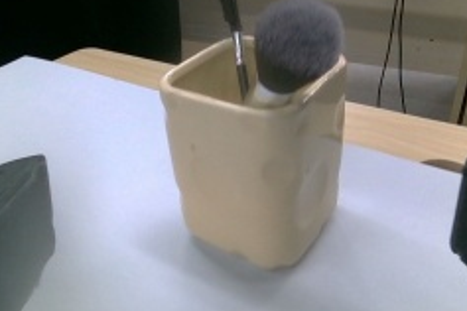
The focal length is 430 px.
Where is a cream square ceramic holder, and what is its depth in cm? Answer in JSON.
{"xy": [259, 166], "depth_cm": 20.0}
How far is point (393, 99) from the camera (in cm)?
145.9
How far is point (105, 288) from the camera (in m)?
0.250
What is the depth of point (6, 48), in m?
1.144
